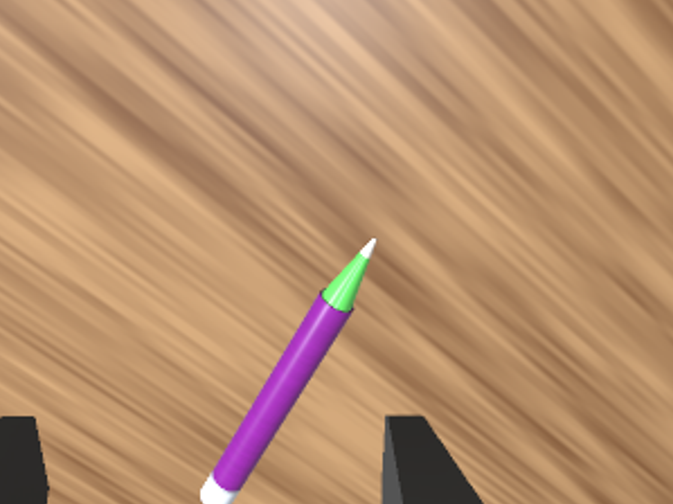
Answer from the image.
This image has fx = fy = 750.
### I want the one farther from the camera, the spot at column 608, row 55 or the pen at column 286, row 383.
The pen at column 286, row 383.

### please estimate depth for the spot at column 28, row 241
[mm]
176 mm.

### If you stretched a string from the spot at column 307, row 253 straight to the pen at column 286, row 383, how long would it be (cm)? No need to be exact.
3 cm.

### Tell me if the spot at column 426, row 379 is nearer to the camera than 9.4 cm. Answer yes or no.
No.

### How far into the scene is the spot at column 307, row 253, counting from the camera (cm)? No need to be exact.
18 cm.

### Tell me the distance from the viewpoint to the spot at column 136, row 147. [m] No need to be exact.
0.17 m.

